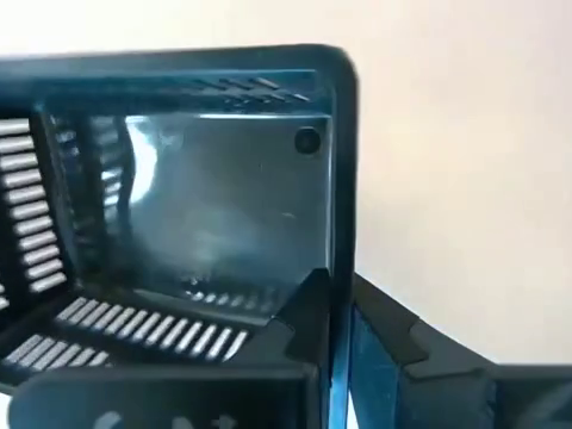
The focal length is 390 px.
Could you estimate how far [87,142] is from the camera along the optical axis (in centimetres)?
23.7

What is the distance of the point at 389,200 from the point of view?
0.220 meters

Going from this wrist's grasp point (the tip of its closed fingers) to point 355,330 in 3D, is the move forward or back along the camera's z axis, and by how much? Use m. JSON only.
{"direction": "back", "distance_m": 0.029}

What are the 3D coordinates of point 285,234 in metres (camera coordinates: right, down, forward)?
(0.000, 0.011, 0.212)

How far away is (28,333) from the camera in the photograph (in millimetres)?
216

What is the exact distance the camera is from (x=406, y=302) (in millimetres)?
218

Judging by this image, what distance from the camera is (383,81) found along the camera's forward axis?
0.220m

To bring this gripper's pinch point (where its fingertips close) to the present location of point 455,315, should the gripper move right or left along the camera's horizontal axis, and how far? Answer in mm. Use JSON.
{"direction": "right", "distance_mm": 80}

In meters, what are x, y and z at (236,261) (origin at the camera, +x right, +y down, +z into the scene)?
(-0.028, 0.027, 0.224)

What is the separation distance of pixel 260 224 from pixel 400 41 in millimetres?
130

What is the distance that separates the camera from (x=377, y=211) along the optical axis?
0.223 metres

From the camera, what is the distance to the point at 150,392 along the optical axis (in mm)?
35

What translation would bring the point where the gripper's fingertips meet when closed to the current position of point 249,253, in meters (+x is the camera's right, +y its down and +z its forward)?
(-0.034, 0.002, 0.111)

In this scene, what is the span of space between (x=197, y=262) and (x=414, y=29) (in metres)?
0.183

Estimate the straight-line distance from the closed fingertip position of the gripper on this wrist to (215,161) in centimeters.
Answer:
13.0

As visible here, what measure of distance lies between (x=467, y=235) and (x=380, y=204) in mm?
50

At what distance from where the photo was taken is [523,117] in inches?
7.75

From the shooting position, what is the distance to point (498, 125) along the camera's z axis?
7.90 inches

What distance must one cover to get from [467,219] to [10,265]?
25.7 centimetres

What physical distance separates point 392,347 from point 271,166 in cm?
15.4

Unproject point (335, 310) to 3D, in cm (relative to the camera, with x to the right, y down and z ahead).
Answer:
(1.2, 2.2, 9.0)

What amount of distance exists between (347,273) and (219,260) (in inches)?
5.84
